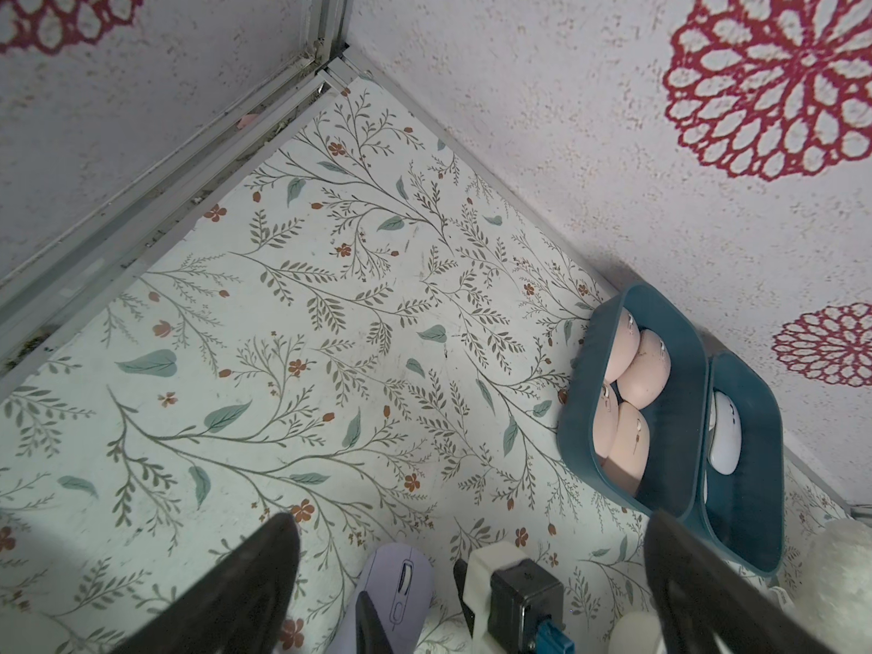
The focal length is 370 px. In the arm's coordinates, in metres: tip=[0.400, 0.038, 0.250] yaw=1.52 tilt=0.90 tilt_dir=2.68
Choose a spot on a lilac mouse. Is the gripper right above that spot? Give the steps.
Lilac mouse: at (394, 580)
Going straight down, the gripper lands at: (341, 482)
Error right in the picture ≈ 0.042 m
Error up in the picture ≈ -0.064 m
Picture right, in the arm's axes = (cos(yaw), sin(yaw)) = (cos(1.52), sin(1.52)) = (0.051, 0.999)
Picture up, in the arm's axes = (-sin(yaw), cos(yaw)) = (-0.999, 0.051)
Move = error right × picture right + error up × picture up = 0.042 × (0.051, 0.999) + (-0.064) × (-0.999, 0.051) = (0.066, 0.039) m
New position = tip + move = (0.400, 0.038) + (0.066, 0.039) = (0.466, 0.077) m
Distance to move = √(0.066² + 0.039²) = 0.077 m
Lined up (within 0.02 m)? 0.077 ≥ 0.02, so no
